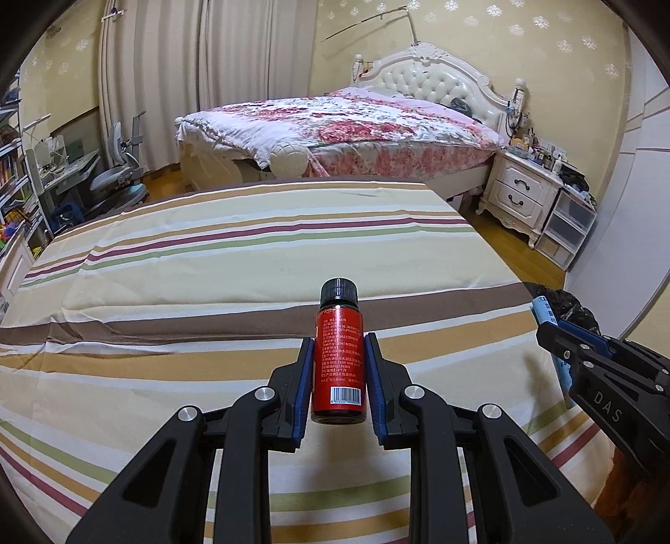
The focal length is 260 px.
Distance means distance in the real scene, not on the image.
Prompt: What distance separates the point at column 488, row 168 from the point at column 465, row 196? Roughly is fine. Write numbers in words.
Response: Thirty-two centimetres

Prompt: How far does the point at column 549, row 325 lie from the point of view of this shot? Roughly is fine. Write numbers in words.
Response: Thirteen centimetres

Prompt: Report the depth value at the black screw cap. Roughly is fine. Write numbers in words.
Response: Twelve centimetres

